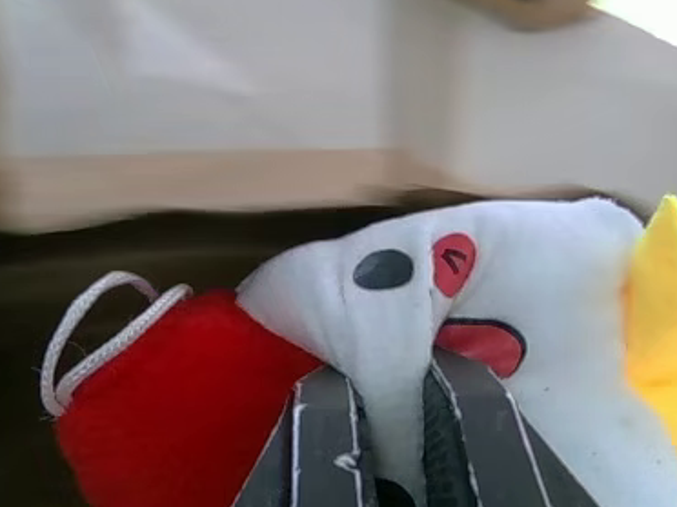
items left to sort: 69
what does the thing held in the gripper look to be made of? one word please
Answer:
fabric
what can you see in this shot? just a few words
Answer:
white, red and yellow soft toy, grey gripper fingers, pale blurry background
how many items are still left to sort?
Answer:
there are 69 items left to sort.
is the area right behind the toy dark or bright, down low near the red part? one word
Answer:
dark
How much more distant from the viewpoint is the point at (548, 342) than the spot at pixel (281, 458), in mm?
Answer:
35 mm
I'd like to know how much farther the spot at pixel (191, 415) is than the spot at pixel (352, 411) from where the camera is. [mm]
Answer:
27 mm
